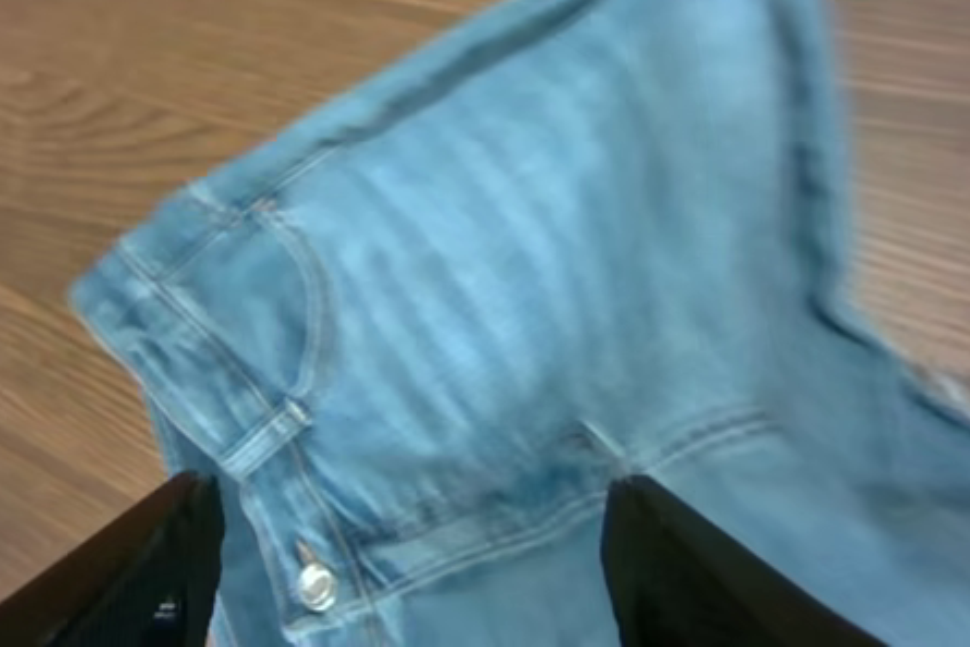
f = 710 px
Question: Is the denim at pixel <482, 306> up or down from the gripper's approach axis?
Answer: down

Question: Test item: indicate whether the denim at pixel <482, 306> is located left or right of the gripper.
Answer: right

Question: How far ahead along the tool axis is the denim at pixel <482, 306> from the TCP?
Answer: around 20.7 cm

